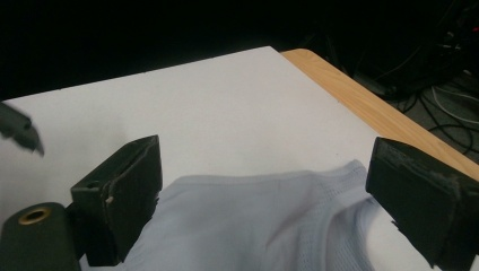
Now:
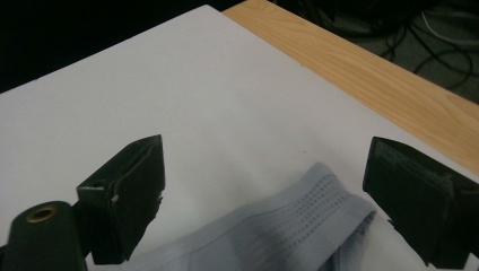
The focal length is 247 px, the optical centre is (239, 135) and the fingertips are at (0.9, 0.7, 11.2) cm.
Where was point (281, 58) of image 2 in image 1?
[324, 94]
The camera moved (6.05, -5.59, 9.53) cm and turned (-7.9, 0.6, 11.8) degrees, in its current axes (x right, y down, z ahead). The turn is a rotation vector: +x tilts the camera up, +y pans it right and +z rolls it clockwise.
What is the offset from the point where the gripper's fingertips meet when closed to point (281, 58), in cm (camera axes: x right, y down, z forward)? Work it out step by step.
Same point in image 1: (324, 94)
Lens distortion: small
Without the rotation = (324, 94) rotated by (7.9, -0.6, -11.8) degrees = (310, 41)
Parallax in x = 310 - 281 = 29 px
Pixels from centre = 310 - 239 = 71 px
Depth = (focal length * move right - pixels from centre * move ahead) / parallax = (247 * 6.05 - 71 * 9.53) / 29 = (1494.35 - 676.63) / 29 = 817.72 / 29 = 28.2 cm
Right of the camera ~ 4.9 cm
Down from the camera ~ -8.9 cm
From the fingertips = (right, down, depth) - fingertips = (4.9, -8.9, 28.2) - (0.9, 0.7, 11.2) = (4.0, -9.6, 17.0) cm
Would closing now pinch that exact spot? no
